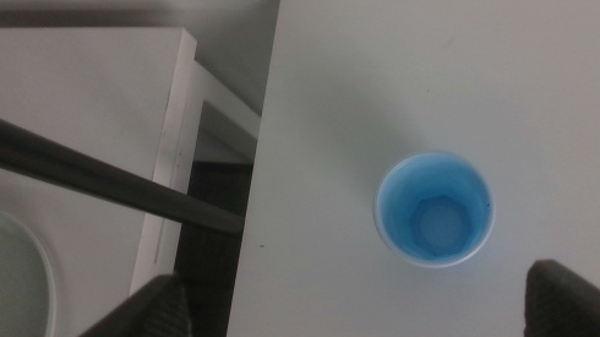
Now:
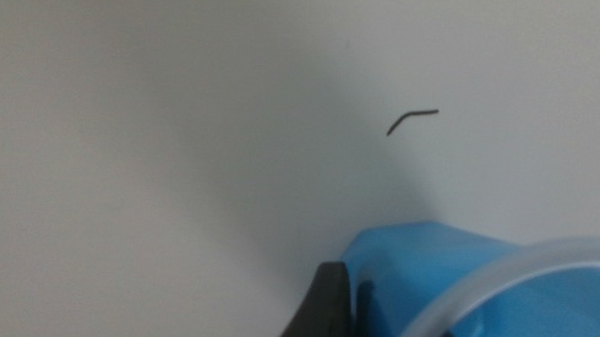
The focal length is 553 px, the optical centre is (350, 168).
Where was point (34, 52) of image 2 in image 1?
[305, 150]
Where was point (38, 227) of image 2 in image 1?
[304, 206]
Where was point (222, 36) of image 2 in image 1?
[364, 139]
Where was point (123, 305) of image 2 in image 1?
[330, 232]
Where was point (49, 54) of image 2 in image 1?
[310, 150]
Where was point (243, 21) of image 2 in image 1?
[371, 134]
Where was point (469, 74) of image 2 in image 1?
[452, 145]
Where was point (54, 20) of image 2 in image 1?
[312, 139]
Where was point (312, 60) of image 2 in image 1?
[395, 145]
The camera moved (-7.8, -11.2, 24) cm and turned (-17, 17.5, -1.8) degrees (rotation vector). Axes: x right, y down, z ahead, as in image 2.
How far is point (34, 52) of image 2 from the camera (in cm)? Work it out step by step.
In image 1: (305, 150)
Lens distortion: small
Corrected for the turn = (305, 150) rotated by (17, -17.5, 1.8) degrees = (119, -35)
Shift in y = -35 - 52 = -87 px
Pixels from centre = -35 - 168 = -203 px
Depth = (focal length * move down - pixels from centre * move ahead) / shift = (553 * (-11.2) - (-203) * 24) / (-87) = (-6193.6 - (-4872)) / (-87) = -1321.6 / (-87) = 15.2 cm
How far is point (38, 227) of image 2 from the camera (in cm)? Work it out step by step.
In image 1: (304, 206)
Lens distortion: small
Corrected for the turn = (304, 206) rotated by (17, -17.5, 1.8) degrees = (120, 30)
Shift in y = 30 - 227 = -197 px
Pixels from centre = 30 - 168 = -138 px
Depth = (focal length * move down - pixels from centre * move ahead) / shift = (553 * (-11.2) - (-138) * 24) / (-197) = (-6193.6 - (-3312)) / (-197) = -2881.6 / (-197) = 14.6 cm
